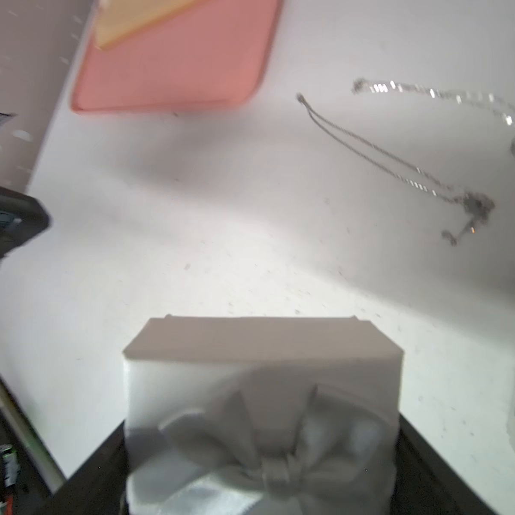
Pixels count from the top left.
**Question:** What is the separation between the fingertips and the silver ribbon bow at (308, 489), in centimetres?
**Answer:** 2.6 cm

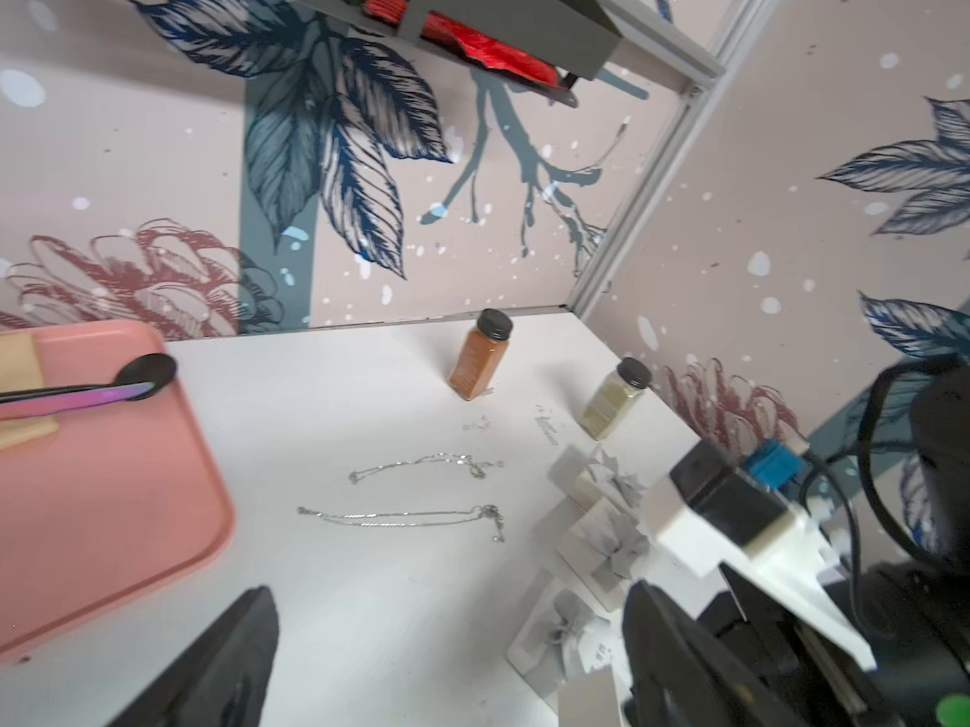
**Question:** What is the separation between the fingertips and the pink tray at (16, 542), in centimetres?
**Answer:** 34.4 cm

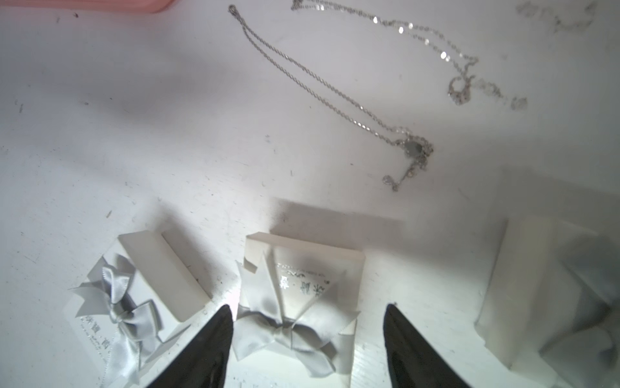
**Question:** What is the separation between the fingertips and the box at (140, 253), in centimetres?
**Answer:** 13.4 cm

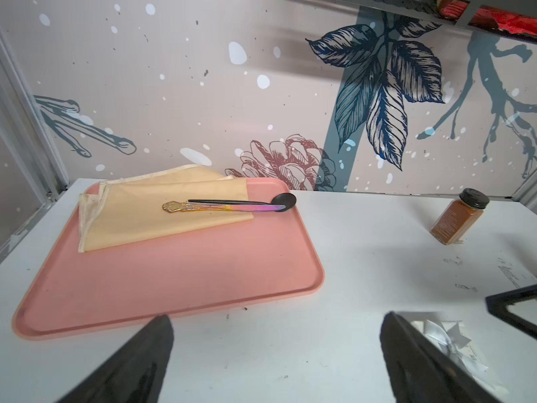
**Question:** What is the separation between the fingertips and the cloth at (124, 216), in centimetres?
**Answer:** 37.3 cm

